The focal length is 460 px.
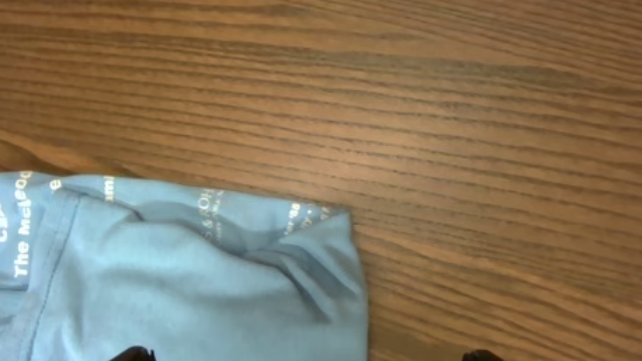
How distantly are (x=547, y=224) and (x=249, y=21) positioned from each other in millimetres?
214

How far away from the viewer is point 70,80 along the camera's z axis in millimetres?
281

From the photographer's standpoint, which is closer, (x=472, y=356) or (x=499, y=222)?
(x=472, y=356)

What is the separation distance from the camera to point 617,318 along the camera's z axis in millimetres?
263

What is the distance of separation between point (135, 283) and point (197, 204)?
56 mm

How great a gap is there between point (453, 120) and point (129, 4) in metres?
0.210

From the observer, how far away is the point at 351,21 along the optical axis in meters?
0.281

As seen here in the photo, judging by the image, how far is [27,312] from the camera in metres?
0.240

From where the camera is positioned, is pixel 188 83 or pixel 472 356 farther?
pixel 188 83

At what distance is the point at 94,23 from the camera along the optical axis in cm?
28.4

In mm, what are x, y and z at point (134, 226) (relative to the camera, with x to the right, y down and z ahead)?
(-106, 26, 253)

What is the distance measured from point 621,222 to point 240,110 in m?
0.233

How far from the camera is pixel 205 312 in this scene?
238 millimetres

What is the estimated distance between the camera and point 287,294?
245 mm

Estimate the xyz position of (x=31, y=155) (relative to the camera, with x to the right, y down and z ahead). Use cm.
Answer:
(-18.1, -1.6, 27.8)

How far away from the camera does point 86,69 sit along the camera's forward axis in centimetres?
28.1

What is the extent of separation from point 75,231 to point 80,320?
51mm

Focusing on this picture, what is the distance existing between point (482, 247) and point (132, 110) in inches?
8.91

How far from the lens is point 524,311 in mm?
264

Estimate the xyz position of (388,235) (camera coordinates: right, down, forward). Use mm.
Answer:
(40, 33, 269)

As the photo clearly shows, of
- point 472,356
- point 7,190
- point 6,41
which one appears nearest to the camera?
point 472,356

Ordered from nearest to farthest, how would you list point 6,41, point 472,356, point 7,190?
point 472,356 < point 7,190 < point 6,41
